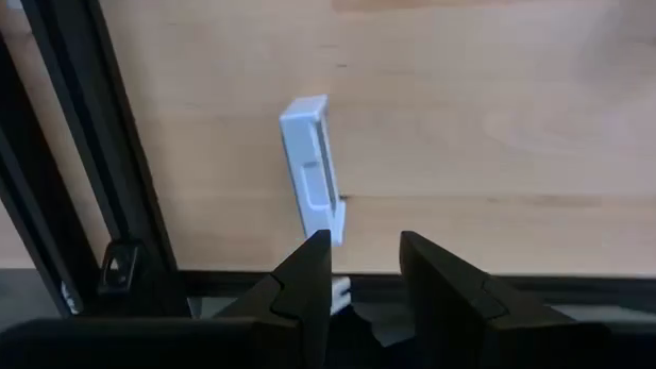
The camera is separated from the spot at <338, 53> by 5.9 inches.
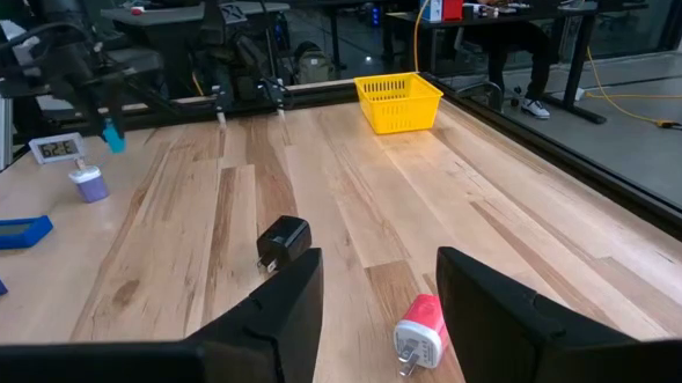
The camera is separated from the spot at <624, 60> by 187.9 inches.
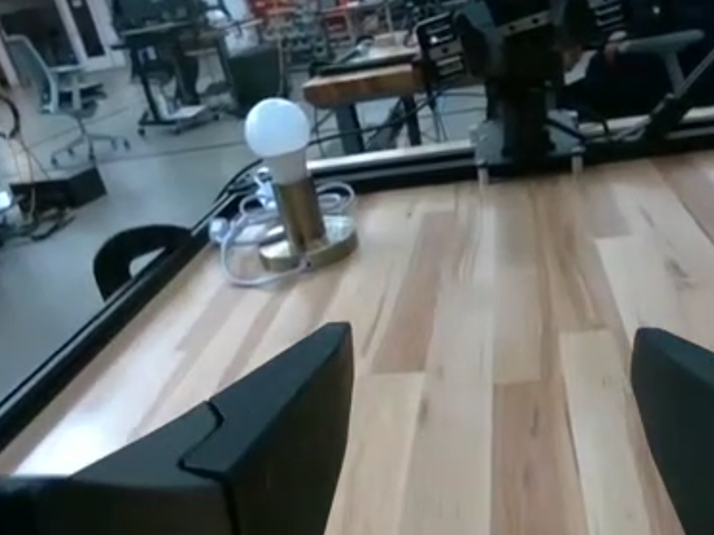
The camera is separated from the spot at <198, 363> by 19.1 inches.
